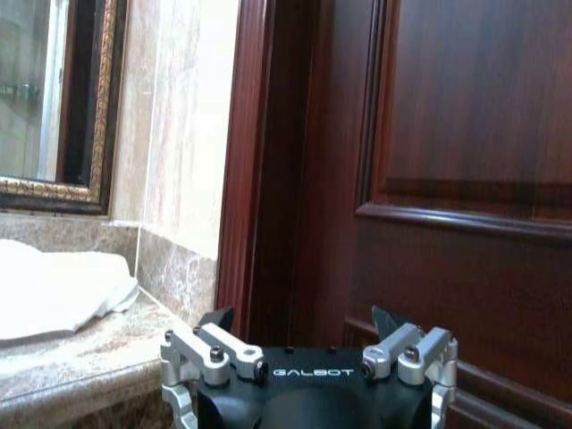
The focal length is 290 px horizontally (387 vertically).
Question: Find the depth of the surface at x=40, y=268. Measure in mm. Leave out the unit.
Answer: 550

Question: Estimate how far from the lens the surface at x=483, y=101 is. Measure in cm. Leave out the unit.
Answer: 35.0

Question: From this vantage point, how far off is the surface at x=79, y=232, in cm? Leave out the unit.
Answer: 65.4

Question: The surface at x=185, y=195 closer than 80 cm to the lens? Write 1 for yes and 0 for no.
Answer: 1

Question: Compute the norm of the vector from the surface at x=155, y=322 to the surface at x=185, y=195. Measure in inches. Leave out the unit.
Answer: 7.9

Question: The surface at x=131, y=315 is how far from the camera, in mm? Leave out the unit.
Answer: 570

